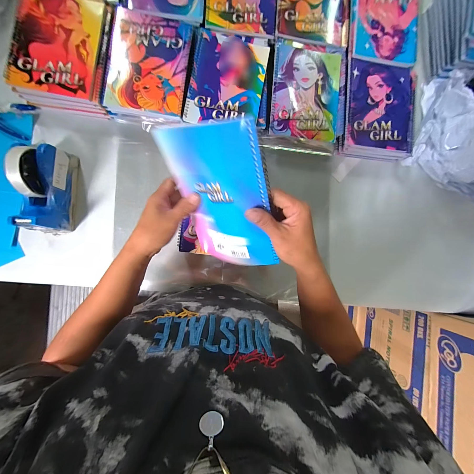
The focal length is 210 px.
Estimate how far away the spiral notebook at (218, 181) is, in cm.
27.5
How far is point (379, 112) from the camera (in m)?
0.465
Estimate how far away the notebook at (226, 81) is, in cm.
43.2
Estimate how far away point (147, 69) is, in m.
0.415
